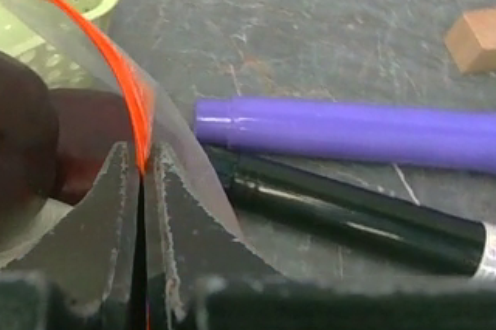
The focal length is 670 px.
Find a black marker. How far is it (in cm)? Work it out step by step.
Location: (427, 233)
Endpoints: (404, 264), (421, 205)
Size in the image = √((421 - 404)² + (264 - 205)²) = 61 px
Physical size ≈ 3.2 cm
Distance from the camera = focal length · physical size / size in the image = 670 · 3.2 / 61 = 35.1 cm
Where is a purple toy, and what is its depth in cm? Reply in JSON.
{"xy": [411, 137], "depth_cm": 37.2}
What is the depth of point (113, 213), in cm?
10.1
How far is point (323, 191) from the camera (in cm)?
34.8
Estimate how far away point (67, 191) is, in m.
0.189
